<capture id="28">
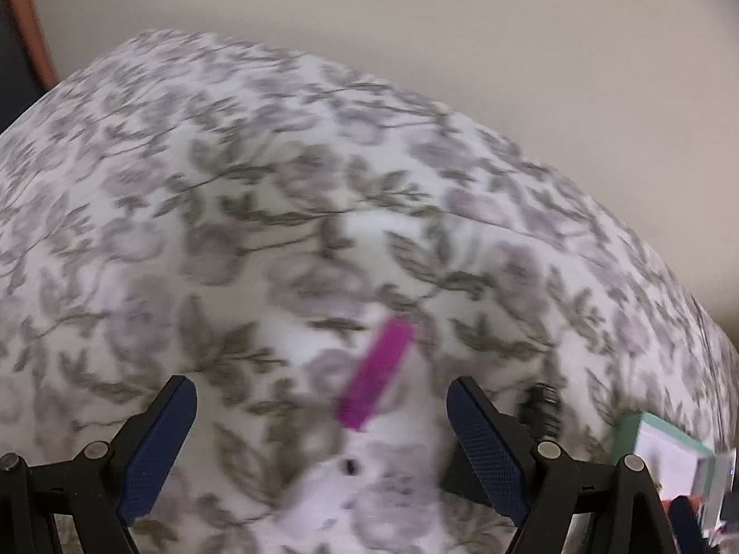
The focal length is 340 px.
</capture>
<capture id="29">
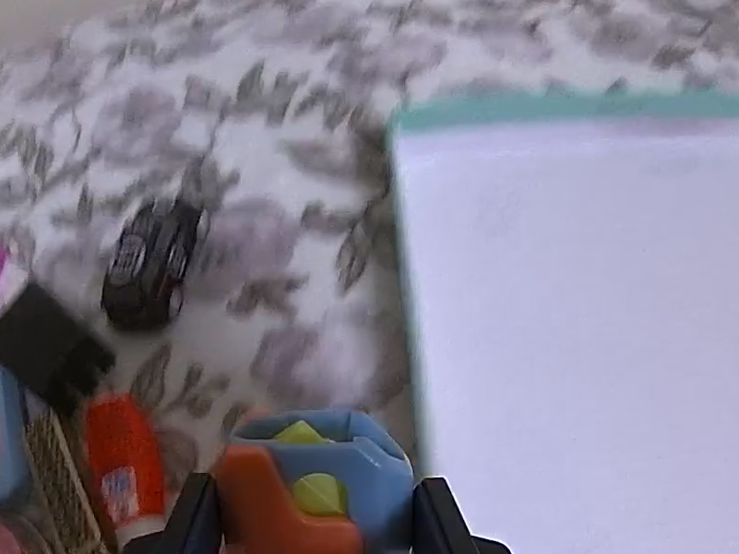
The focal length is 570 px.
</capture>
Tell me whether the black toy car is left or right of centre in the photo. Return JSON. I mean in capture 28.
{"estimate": "right"}
